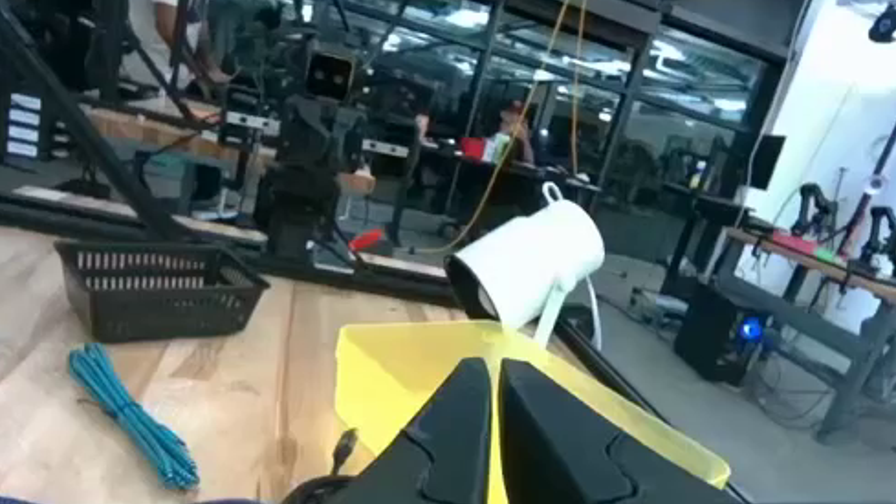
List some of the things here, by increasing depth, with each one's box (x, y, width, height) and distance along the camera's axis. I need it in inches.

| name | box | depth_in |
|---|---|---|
| teal cable bundle | [70, 345, 130, 144] | 16.5 |
| black plastic basket | [55, 242, 213, 101] | 18.3 |
| black computer tower | [674, 284, 96, 101] | 132.2 |
| black monitor | [749, 134, 37, 57] | 140.1 |

